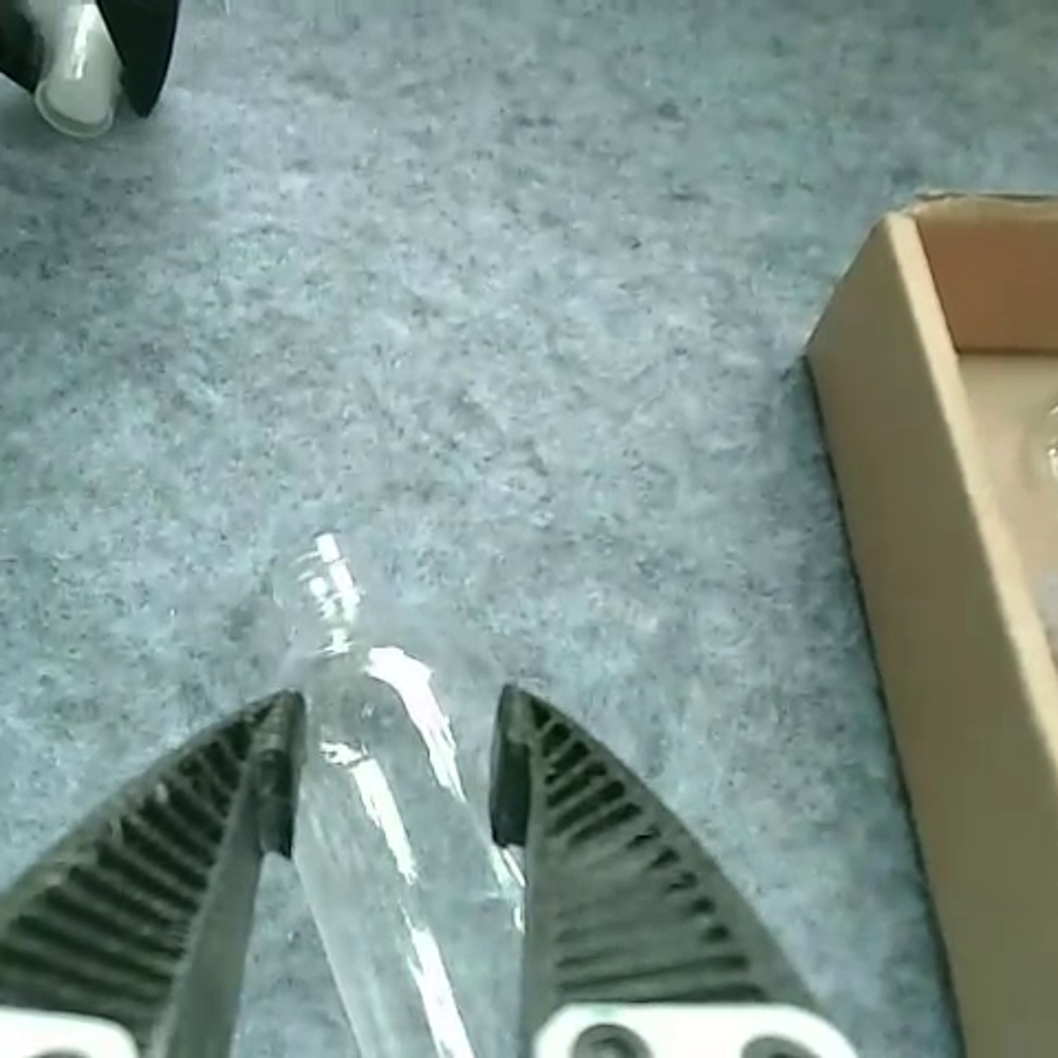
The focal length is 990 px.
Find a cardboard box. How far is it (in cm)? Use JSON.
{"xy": [944, 336], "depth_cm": 17.0}
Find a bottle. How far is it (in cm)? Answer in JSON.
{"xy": [415, 893], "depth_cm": 16.7}
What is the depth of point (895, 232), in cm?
18.0
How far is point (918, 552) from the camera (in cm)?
17.1
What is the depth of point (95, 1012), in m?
0.078
